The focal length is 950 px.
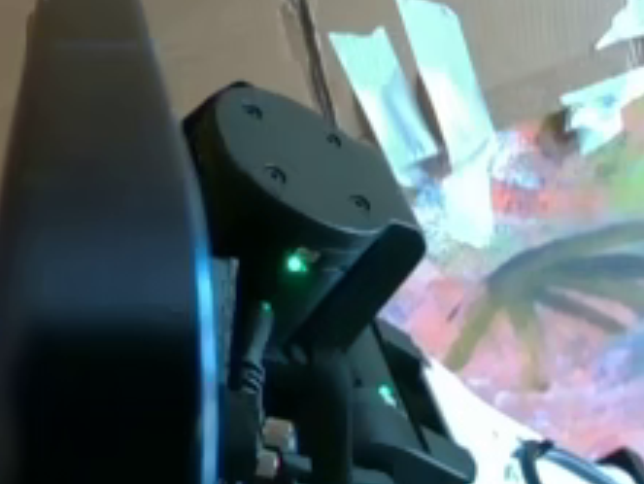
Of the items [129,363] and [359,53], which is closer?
[129,363]

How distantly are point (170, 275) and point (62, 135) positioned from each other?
18 mm

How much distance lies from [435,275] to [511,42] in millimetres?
291

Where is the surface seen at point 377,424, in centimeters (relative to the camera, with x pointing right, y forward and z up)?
(1.5, 30.0, -5.5)

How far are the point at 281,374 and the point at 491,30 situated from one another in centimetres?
75.9

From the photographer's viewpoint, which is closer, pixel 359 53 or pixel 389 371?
pixel 389 371

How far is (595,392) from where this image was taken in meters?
1.359

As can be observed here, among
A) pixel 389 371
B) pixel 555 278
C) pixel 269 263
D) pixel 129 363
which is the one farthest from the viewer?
pixel 555 278

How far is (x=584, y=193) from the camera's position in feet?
3.751

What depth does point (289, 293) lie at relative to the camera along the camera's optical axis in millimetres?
254

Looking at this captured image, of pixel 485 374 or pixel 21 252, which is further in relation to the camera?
pixel 485 374

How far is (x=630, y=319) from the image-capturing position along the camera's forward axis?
50.88 inches

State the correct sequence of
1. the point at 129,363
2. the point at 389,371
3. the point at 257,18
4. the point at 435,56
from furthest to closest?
the point at 435,56
the point at 257,18
the point at 389,371
the point at 129,363

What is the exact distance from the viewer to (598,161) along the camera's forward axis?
1122 millimetres

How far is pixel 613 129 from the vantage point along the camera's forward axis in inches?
43.28

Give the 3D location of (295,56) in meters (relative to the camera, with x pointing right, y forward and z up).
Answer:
(-0.029, 0.934, 0.179)

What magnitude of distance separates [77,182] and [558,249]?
1159 mm

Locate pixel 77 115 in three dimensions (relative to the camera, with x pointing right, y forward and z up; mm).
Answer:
(-18, 69, 9)

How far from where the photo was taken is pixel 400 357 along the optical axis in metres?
0.339

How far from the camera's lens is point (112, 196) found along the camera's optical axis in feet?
0.195

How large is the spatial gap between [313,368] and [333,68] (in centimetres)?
69.9

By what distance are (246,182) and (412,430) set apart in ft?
0.393

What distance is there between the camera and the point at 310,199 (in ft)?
0.792
